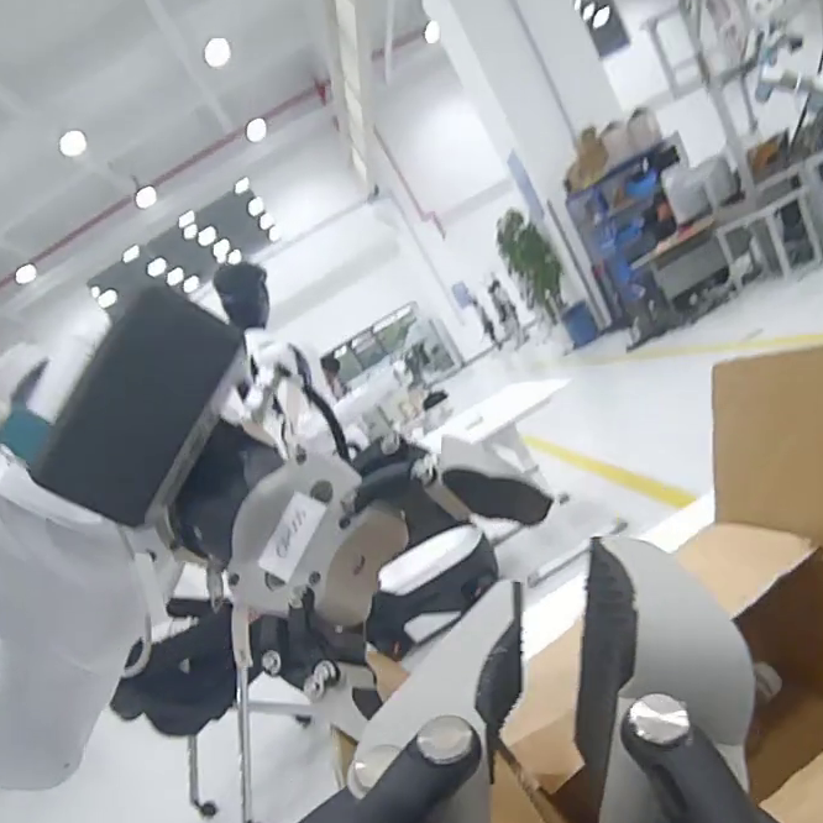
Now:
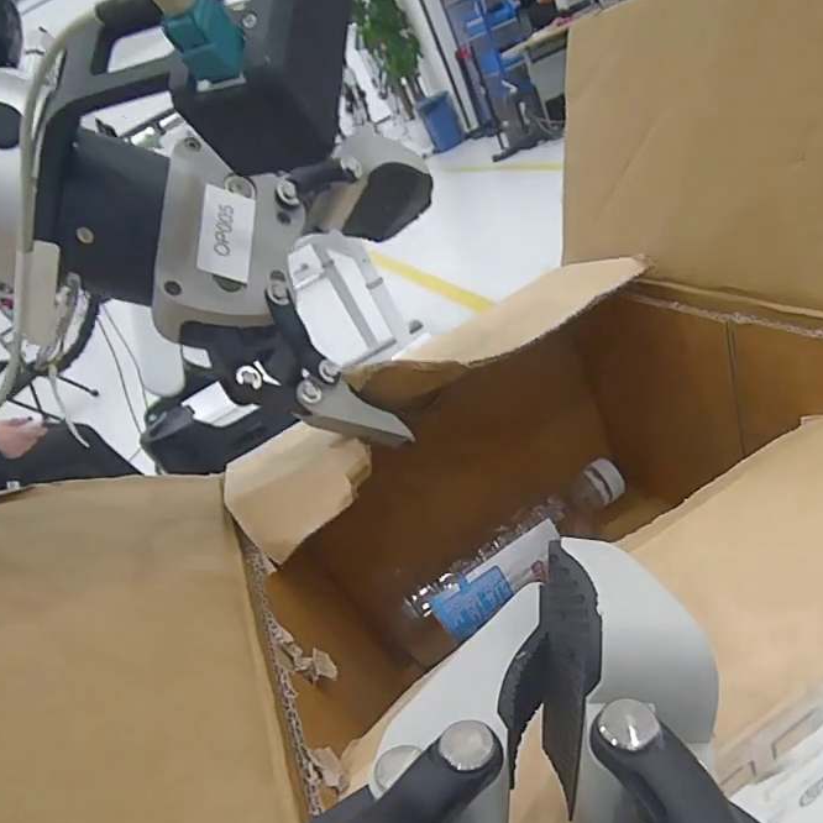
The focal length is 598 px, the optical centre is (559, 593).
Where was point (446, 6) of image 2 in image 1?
[582, 233]
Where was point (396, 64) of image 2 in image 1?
[541, 282]
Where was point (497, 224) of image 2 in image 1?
[633, 404]
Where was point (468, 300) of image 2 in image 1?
[612, 473]
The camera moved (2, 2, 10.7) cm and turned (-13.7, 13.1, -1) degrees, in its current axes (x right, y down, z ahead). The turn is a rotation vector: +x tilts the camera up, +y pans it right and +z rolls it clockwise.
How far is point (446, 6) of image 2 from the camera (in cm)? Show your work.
Match in image 1: (582, 233)
Lens distortion: too large to triangulate
Estimated depth ≈ 446.8 cm
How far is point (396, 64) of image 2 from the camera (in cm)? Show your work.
Match in image 1: (541, 282)
Lens distortion: too large to triangulate
Estimated depth ≈ 498.1 cm
